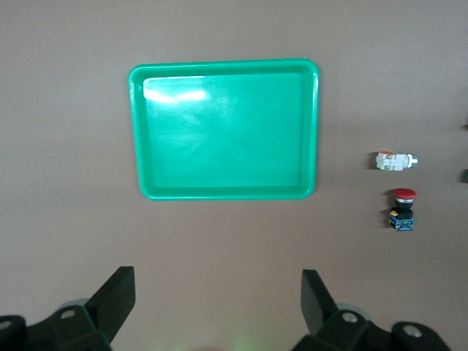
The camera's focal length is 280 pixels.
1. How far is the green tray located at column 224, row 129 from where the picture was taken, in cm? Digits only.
53.9
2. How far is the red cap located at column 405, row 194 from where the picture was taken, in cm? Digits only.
53.2
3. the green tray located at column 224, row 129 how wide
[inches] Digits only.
13.3
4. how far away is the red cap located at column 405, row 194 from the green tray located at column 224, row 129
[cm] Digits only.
36.3
